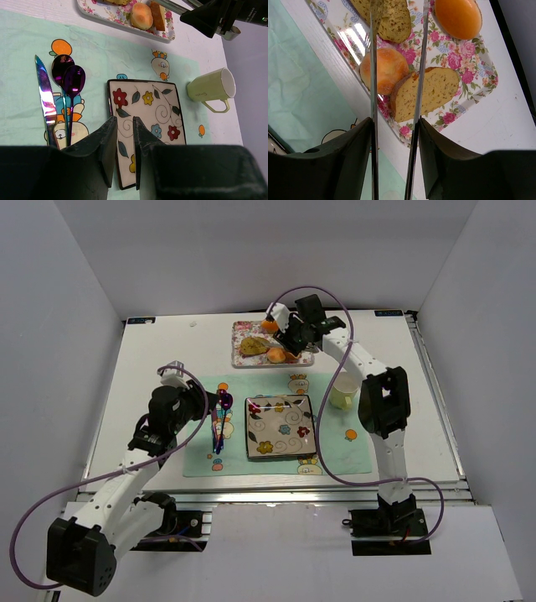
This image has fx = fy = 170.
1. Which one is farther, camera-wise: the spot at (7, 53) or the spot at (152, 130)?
The spot at (152, 130).
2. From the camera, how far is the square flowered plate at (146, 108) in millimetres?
380 millimeters.
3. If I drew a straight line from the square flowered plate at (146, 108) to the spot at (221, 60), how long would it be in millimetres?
511 millimeters.
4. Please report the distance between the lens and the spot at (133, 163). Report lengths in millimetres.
330 millimeters.
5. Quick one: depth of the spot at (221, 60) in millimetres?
698 millimeters.
